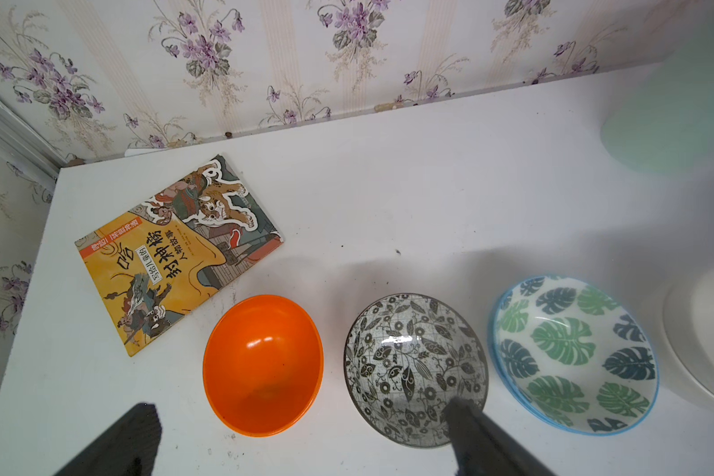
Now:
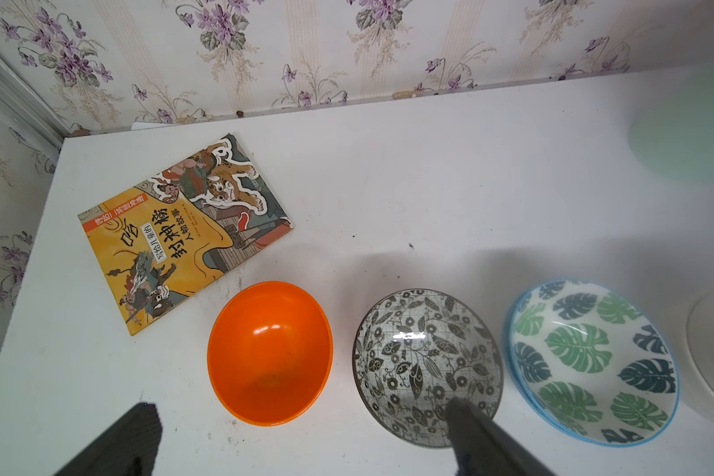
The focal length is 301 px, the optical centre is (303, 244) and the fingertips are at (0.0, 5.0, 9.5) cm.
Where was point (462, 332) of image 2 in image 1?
[449, 333]
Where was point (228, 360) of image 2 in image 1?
[224, 374]
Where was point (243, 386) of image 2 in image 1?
[239, 399]
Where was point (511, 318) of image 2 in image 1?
[494, 316]
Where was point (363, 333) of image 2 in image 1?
[352, 340]
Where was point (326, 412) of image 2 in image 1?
[320, 419]
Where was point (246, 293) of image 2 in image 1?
[238, 308]
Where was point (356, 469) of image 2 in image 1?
[353, 475]
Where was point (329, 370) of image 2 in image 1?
[321, 377]
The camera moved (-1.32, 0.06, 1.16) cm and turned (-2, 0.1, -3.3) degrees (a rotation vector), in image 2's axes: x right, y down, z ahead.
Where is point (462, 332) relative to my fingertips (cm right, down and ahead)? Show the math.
Match in image 1: (449, 333)
Lens distortion: small
With the camera's turn undone = (449, 333) rotated by (2, -0.1, 3.3) degrees = (442, 330)
Disparity in x = 442 - 462 = -20 px
Pixels from centre = 442 - 303 = 139 px
Depth = (focal length * move right - pixels from centre * move ahead) / disparity = (301 * (-1.32) - 139 * 1.16) / (-20) = (-397.32 - 161.24) / (-20) = -558.56 / (-20) = 27.9 cm
Right of the camera ~ 14.9 cm
Down from the camera ~ 7.6 cm
Offset = (right, down, depth) - fingertips = (14.9, 7.6, 27.9) - (0.0, 5.0, 9.5) = (14.9, 2.6, 18.4) cm
Would closing now pinch that exact spot? no
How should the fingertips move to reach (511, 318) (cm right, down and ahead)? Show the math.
Match in image 1: (494, 316)
Lens distortion: small
With the camera's turn undone = (494, 316) rotated by (2, -0.1, 3.3) degrees = (488, 316)
Disparity in x = 488 - 511 = -23 px
Pixels from centre = 488 - 303 = 185 px
Depth = (focal length * move right - pixels from centre * move ahead) / disparity = (301 * (-1.32) - 185 * 1.16) / (-23) = (-397.32 - 214.6) / (-23) = -611.92 / (-23) = 26.6 cm
Right of the camera ~ 18.5 cm
Down from the camera ~ 6.1 cm
Offset = (right, down, depth) - fingertips = (18.5, 6.1, 26.6) - (0.0, 5.0, 9.5) = (18.5, 1.1, 17.1) cm
Would closing now pinch that exact spot? no
